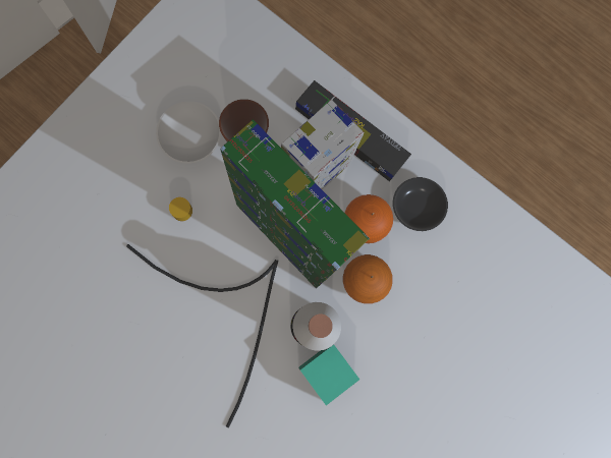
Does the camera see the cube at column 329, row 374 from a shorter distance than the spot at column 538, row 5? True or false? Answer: true
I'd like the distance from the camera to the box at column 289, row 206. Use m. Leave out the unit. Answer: 0.633
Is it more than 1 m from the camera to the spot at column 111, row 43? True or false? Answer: true
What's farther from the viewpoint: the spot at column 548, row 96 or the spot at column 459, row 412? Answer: spot at column 548, row 96
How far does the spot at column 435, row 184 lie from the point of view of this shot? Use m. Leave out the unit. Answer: 0.938
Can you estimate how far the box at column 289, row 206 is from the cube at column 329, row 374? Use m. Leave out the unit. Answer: 0.319
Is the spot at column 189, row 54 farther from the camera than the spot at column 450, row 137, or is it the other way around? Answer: spot at column 450, row 137
